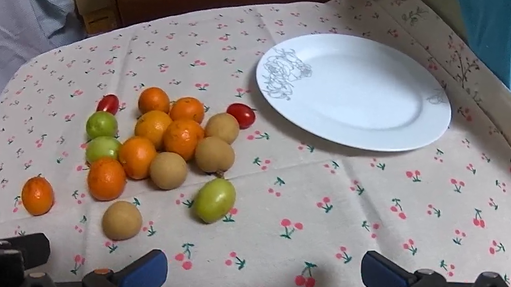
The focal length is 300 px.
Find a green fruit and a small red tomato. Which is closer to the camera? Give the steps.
Green fruit: pixel (215, 198), depth: about 19.2 cm
Small red tomato: pixel (242, 112), depth: about 24.6 cm
Comparison: 19.2 < 24.6
Closer: green fruit
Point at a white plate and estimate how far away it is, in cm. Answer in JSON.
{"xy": [354, 91], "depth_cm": 28.4}
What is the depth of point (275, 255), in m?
0.19
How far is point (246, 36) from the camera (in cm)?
35.3
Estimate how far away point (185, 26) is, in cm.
37.3
